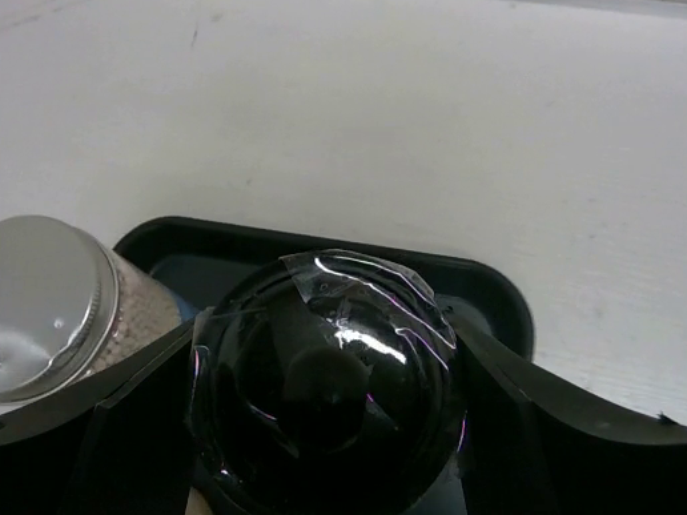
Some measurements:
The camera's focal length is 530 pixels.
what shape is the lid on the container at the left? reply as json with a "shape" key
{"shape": "round"}
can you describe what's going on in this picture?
a gripper's dark fingers reach in from both sides around a shiny, dark, rounded thing with clear plastic or tape on it. behind it there's a black tray, and a container with a silver lid and pale beige grainy contents is off to the left.
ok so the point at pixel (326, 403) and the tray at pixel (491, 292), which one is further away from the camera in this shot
the tray
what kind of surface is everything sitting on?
a plain whitish surface with a few scuffs
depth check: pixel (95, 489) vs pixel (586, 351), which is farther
pixel (586, 351)
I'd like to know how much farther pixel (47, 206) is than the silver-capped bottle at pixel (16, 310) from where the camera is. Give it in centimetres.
19.4 cm
